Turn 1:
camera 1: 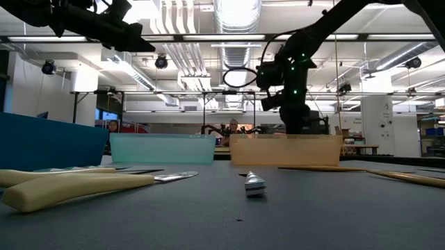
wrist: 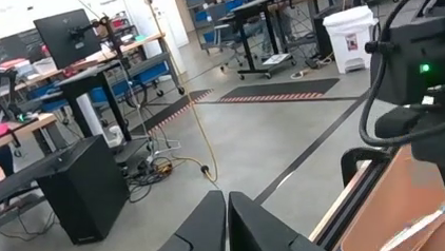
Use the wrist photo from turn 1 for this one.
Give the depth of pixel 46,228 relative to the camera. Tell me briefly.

8.4 feet.

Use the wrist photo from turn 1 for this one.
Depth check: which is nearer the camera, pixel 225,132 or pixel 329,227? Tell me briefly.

Pixel 329,227 is closer to the camera.

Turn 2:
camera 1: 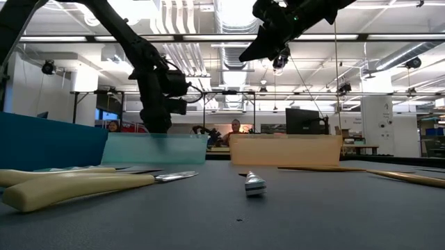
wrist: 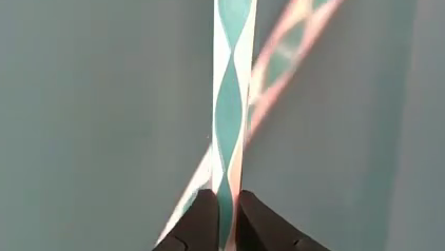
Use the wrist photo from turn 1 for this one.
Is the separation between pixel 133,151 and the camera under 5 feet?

No.

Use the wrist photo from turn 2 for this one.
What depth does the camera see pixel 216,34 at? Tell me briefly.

I'd say 0.4 feet.

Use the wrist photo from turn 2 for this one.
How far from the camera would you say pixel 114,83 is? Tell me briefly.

Looks like 0.4 feet.

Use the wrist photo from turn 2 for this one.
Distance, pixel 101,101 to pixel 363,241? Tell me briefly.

approx 0.4 feet

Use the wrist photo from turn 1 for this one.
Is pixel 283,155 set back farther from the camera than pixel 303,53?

No.

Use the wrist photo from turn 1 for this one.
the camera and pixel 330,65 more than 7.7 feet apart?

Yes.

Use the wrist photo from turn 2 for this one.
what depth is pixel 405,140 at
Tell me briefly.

Roughly 0.5 feet.

